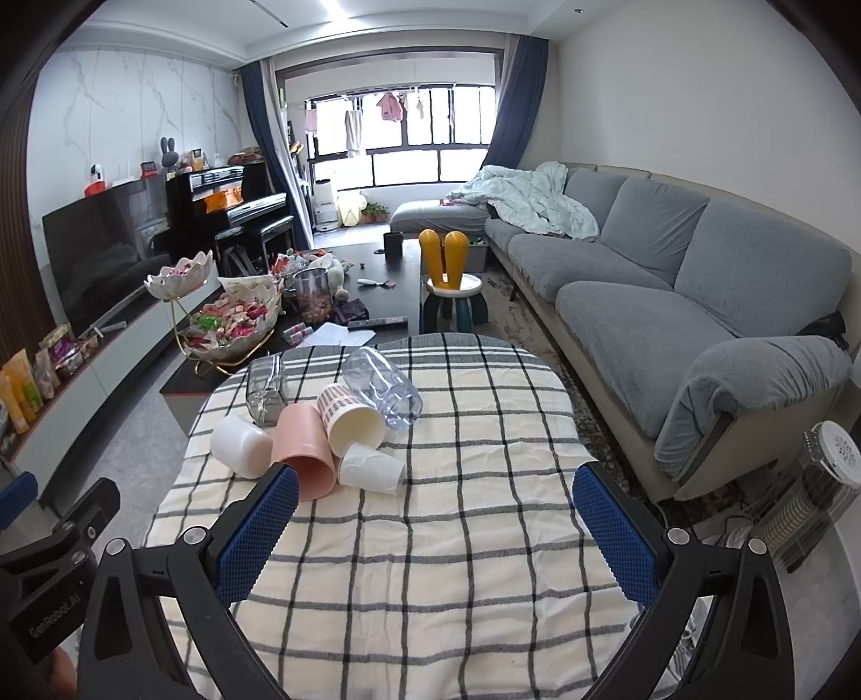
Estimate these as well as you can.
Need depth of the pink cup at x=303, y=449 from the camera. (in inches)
Maybe 12.2 inches.
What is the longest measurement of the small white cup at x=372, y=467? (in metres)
It's about 0.066 metres long.
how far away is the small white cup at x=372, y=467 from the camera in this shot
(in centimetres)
Close to 32.9 centimetres.
